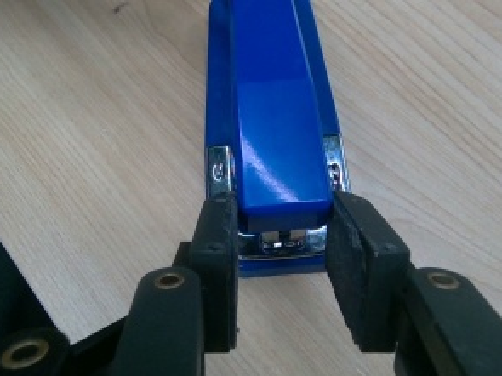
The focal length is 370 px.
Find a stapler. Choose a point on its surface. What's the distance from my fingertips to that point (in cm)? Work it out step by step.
Where the fingertips would meet: at (283, 225), depth ≈ 11.2 cm
Stapler: at (274, 140), depth ≈ 9.4 cm
Forward = object depth − fingertip depth = 9.4 − 11.2 = -1.8 cm
Right of the fingertips ≈ -0.4 cm
Down from the fingertips ≈ -2.3 cm
Straight-line distance = √(forward² + right² + down²) = √((-1.8)² + (-0.4)² + (-2.3)²) = 2.9 cm
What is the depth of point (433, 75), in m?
0.17
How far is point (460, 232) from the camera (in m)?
0.15
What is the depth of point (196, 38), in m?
0.18
